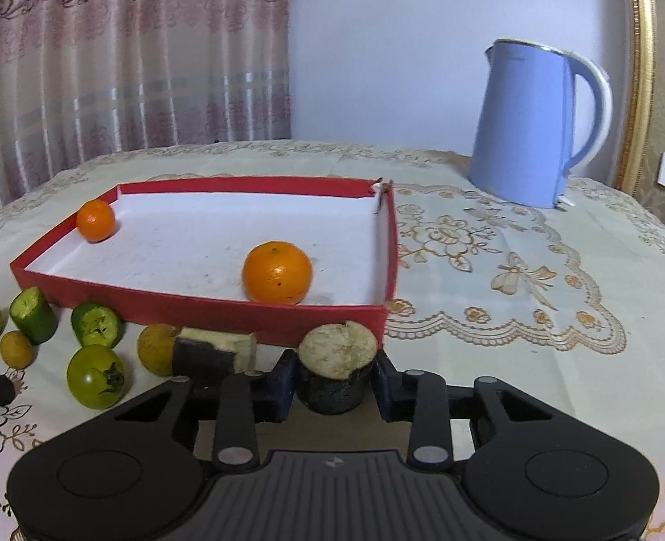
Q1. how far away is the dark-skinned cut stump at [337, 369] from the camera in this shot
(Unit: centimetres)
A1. 11.3 cm.

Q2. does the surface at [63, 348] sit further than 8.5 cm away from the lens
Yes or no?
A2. Yes.

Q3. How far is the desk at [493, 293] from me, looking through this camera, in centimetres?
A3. 22.4 cm.

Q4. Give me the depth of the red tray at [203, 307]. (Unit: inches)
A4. 6.5 in.

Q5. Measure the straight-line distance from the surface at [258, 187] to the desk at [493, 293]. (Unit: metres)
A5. 0.239 m.

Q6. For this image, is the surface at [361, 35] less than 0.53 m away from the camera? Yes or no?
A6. No.

